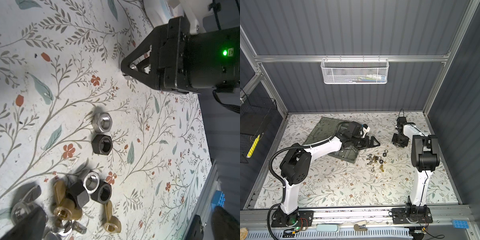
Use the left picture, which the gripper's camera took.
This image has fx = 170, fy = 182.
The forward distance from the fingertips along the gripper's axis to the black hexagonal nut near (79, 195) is 61 mm.
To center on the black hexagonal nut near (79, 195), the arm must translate left.
